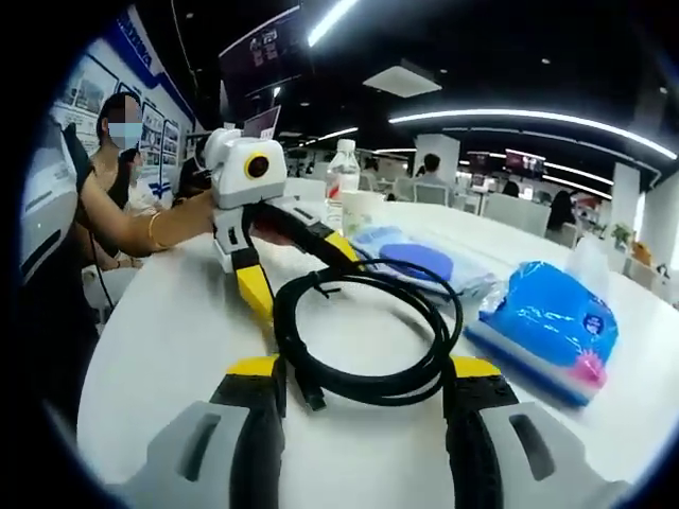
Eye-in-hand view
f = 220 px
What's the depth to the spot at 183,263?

24.3cm

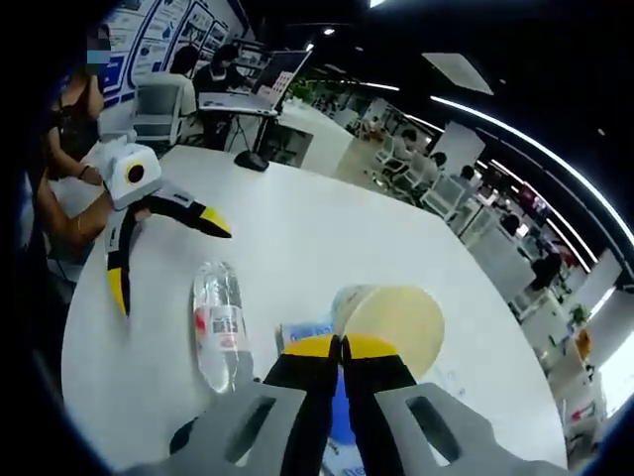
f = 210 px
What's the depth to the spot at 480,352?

35.9cm

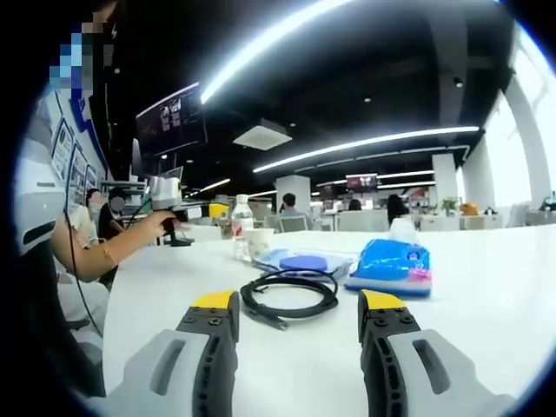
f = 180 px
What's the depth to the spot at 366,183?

406.5cm

